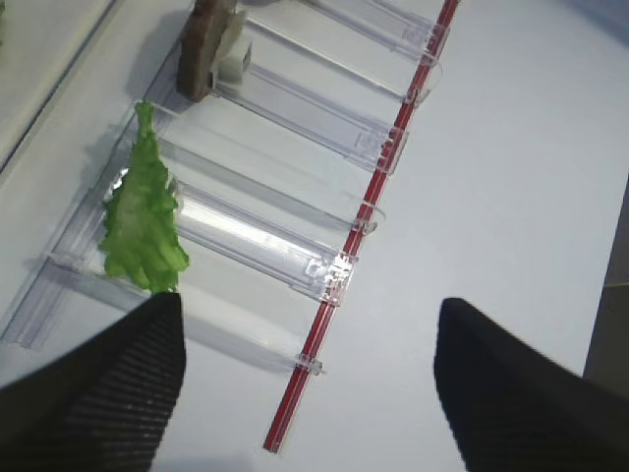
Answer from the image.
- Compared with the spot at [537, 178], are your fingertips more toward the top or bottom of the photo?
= bottom
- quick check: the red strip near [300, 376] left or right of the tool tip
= left
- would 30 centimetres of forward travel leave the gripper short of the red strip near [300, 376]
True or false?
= false
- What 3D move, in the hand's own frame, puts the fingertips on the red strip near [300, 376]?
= left 1.0 centimetres, then down 14.8 centimetres, then forward 15.9 centimetres
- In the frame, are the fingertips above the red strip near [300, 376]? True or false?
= true
